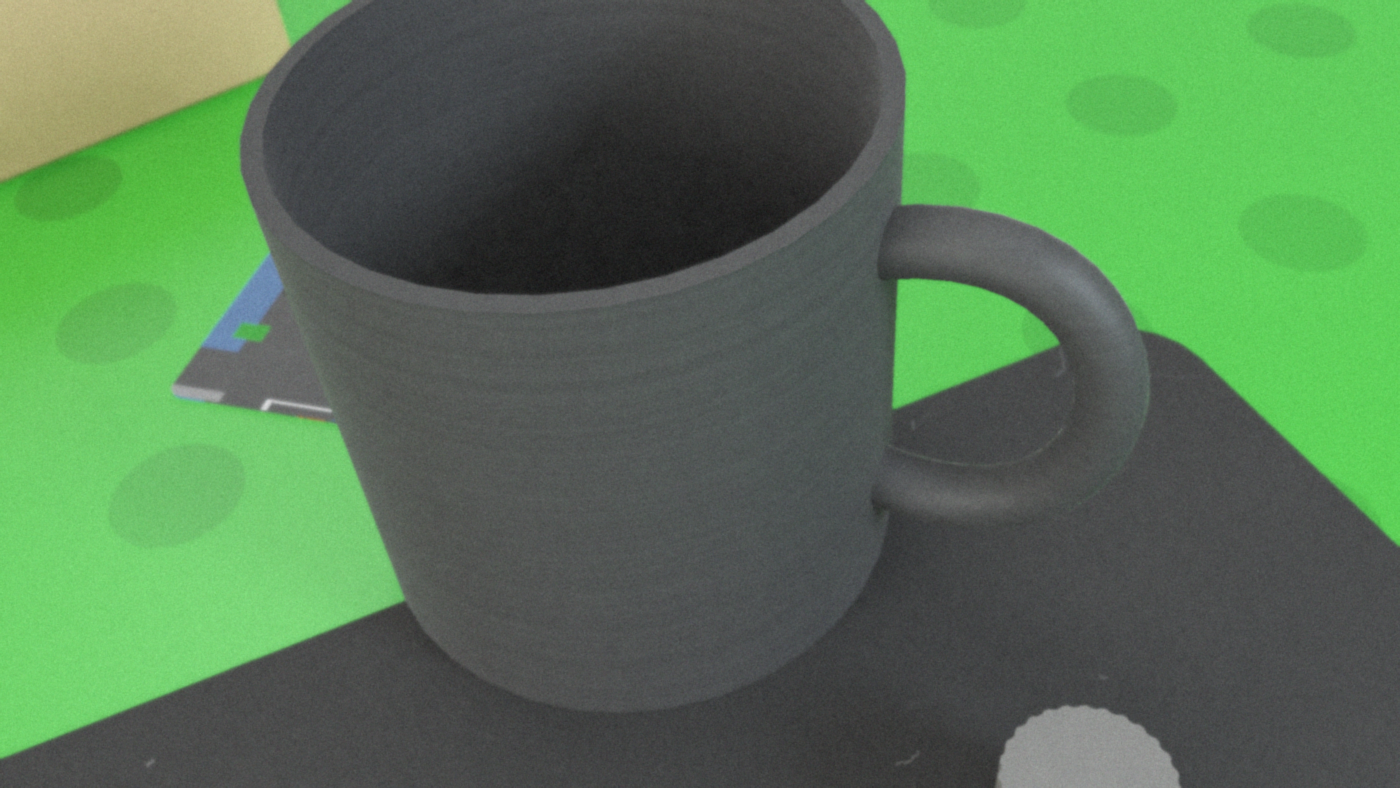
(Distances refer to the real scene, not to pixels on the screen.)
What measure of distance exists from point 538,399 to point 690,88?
8.6cm

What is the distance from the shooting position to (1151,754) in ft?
0.586

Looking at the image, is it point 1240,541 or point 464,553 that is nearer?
point 464,553

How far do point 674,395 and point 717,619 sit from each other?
0.159ft

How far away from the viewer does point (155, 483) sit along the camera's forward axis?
256 mm

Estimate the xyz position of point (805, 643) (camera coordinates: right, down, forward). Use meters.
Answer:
(0.017, 0.040, 0.218)

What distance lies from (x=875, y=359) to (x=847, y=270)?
25mm

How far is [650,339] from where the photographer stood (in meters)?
0.158

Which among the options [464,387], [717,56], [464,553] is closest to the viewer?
[464,387]

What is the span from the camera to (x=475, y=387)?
163mm

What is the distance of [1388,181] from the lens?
0.291 meters

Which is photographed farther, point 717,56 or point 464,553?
point 717,56

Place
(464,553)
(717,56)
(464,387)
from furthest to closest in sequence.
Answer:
(717,56) > (464,553) > (464,387)

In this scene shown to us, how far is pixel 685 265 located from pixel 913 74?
0.106 metres

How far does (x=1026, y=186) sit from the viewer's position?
0.981 feet

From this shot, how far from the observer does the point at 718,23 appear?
0.218 meters

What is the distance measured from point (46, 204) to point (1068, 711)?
0.261 m

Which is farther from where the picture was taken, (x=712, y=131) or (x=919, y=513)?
(x=712, y=131)

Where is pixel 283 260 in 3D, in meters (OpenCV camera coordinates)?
(-0.052, -0.017, 0.169)

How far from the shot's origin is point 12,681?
227 mm

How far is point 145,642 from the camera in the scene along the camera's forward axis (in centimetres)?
23.1

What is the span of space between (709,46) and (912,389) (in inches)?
3.05

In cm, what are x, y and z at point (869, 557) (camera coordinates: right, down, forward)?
(2.8, 2.7, 22.5)
